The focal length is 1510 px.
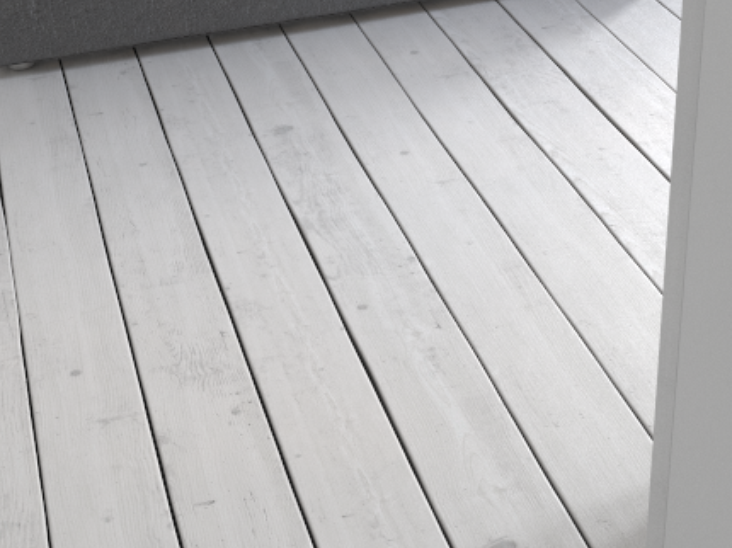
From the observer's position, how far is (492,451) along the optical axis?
2.18 meters

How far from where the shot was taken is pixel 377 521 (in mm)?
2062

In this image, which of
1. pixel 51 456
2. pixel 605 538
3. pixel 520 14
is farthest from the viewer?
pixel 520 14

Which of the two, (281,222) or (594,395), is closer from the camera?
(594,395)

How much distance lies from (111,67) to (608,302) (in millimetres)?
1486

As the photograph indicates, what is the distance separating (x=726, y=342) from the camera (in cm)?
132

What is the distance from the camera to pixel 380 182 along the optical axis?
9.60ft

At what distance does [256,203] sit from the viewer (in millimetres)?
2885

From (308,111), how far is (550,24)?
2.21ft

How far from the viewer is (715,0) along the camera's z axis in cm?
124

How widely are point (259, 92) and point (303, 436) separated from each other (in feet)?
4.15

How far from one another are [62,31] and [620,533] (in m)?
1.97

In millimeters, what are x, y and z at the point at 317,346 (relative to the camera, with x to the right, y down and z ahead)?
(-79, 118, 2449)

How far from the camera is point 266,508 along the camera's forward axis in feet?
6.89

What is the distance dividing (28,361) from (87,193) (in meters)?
0.59

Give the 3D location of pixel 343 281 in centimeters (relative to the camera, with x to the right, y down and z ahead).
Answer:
(-4, 1, 262)

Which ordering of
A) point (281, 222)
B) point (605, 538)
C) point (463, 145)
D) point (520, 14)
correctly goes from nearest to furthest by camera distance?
point (605, 538) → point (281, 222) → point (463, 145) → point (520, 14)

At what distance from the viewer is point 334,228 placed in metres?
2.78

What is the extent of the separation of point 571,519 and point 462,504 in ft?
0.50

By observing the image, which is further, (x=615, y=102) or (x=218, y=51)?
(x=218, y=51)

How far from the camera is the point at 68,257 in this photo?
2750 millimetres

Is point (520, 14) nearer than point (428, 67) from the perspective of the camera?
No

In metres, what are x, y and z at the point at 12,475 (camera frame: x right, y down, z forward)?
(-0.52, 0.30, 2.20)
